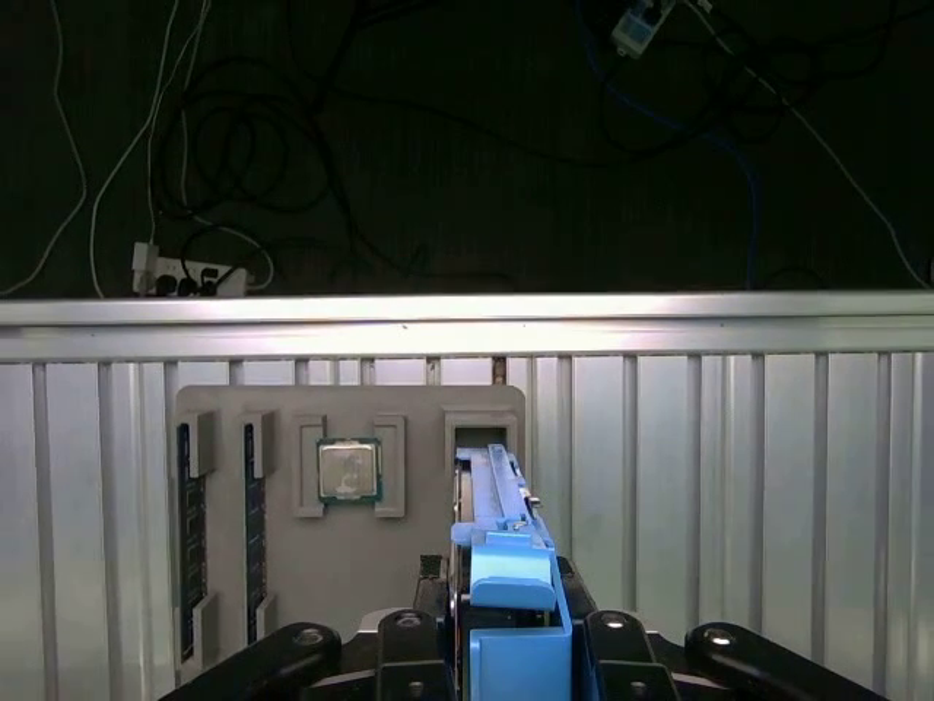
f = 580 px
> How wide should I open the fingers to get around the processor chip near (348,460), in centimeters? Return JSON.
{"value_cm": 3.5}
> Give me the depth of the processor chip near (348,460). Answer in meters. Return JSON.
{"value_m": 0.331}
